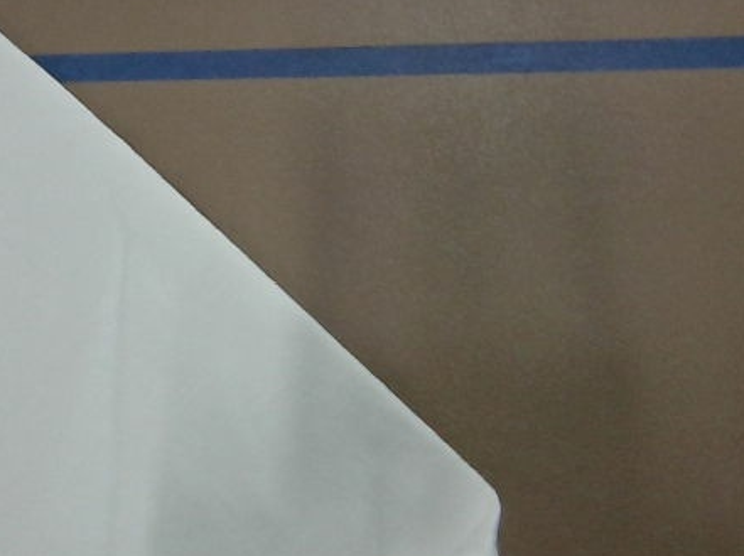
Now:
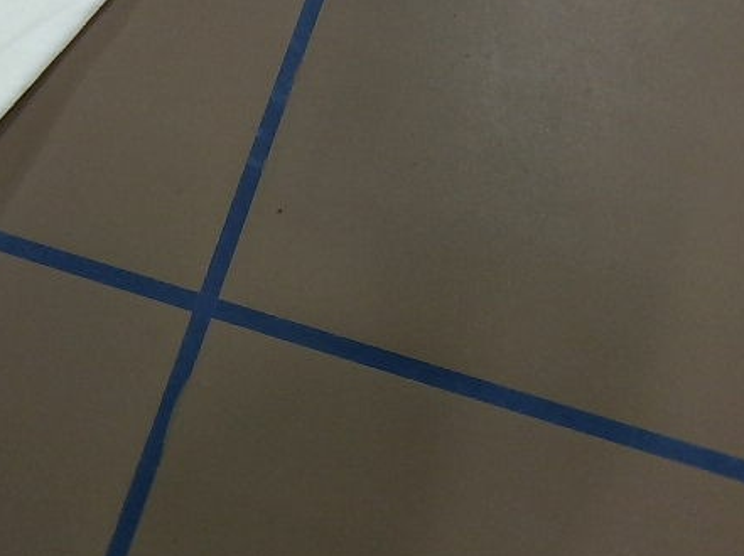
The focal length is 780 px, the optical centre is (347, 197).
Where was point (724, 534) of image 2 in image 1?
[460, 154]
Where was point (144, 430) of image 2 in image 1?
out of view
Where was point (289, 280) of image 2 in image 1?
out of view
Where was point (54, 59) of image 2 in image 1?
out of view
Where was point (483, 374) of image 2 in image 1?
[61, 48]
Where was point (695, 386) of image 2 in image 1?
out of view
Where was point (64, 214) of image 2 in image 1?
out of view
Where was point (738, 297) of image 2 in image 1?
out of view
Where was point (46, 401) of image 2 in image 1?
out of view
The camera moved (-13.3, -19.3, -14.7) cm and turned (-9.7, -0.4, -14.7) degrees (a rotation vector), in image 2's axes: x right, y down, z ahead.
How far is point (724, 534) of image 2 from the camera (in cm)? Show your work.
Same point in image 1: (460, 154)
Lens distortion: small
Corrected for the turn = (460, 154) rotated by (9.7, 0.4, 14.7) degrees = (492, 52)
Shift in y = 52 - 534 = -482 px
Pixels from centre = 52 - 197 = -145 px
Depth = (focal length × move down - pixels from centre × move ahead) / shift = (780 × (-19.3) - (-145) × (-14.7)) / (-482) = (-15054 - 2131.5) / (-482) = -17185.5 / (-482) = 35.7 cm
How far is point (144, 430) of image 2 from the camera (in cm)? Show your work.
Same point in image 1: out of view, so can't triangulate
Depth by eye ≈ 37.9 cm
